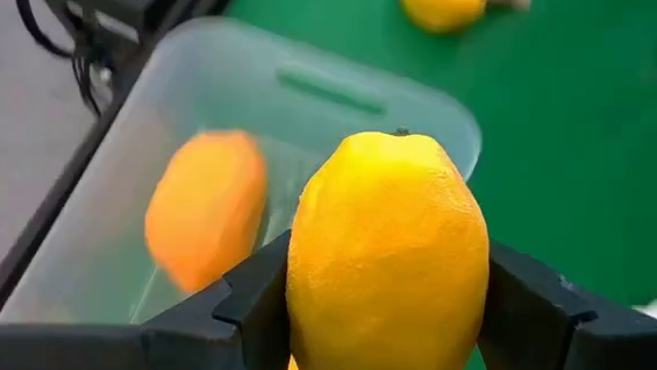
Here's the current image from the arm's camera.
In camera coordinates, the yellow lemon at (391, 254) has a depth of 7.6 cm.
From the viewpoint of this photo, the spot at (522, 70) is 28.8 cm away.
The depth of the spot at (407, 346) is 7.9 cm.
The direct distance between the yellow lemon at (391, 254) and the spot at (30, 244) works out to 19.0 cm.
The z-distance from the camera to the spot at (30, 244) is 18.5 cm.
The 3D distance between the spot at (523, 119) and the spot at (20, 171) comes to 117.7 cm.
Straight-line distance, the spot at (268, 258) to the spot at (522, 70): 28.3 cm.
